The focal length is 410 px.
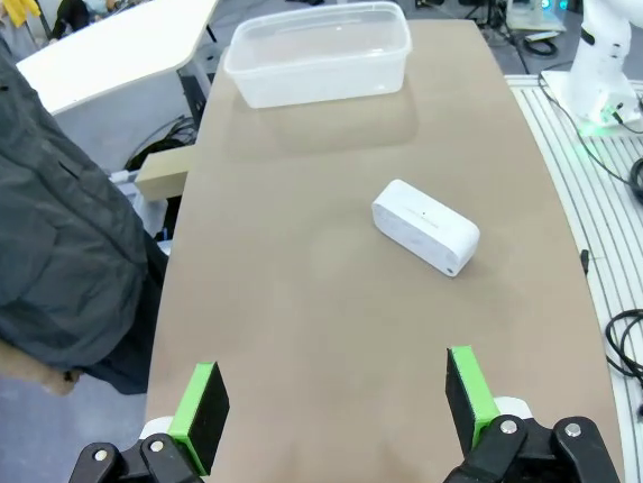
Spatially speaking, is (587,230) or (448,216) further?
(587,230)

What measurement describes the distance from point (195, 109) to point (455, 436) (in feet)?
6.29

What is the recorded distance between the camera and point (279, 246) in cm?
57.5

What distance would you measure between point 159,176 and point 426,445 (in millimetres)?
1576

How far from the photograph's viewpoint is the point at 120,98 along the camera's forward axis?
2.59 meters

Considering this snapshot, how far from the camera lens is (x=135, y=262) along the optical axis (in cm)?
67.0

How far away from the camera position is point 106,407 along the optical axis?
4.696 feet

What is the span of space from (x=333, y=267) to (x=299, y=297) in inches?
2.40

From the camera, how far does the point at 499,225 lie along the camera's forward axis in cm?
53.7

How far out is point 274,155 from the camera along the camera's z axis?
2.205 ft

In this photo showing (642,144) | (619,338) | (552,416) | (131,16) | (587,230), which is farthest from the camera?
(131,16)

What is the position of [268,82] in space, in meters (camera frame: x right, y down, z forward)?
(-0.092, -0.277, 0.672)

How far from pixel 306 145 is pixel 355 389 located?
403mm

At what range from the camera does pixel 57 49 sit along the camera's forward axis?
1.24 meters

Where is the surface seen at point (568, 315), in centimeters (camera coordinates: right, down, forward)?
(31.8, 9.3, 45.4)

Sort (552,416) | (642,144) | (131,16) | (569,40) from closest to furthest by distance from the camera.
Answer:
(552,416) < (642,144) < (131,16) < (569,40)

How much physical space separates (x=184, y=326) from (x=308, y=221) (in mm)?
229

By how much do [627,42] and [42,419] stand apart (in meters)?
2.41

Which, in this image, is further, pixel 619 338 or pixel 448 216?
pixel 619 338

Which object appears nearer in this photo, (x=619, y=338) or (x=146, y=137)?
(x=619, y=338)

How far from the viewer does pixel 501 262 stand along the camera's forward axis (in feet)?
1.67

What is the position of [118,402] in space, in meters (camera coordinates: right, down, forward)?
(-0.833, 0.651, 1.436)

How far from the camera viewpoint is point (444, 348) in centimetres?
46.3
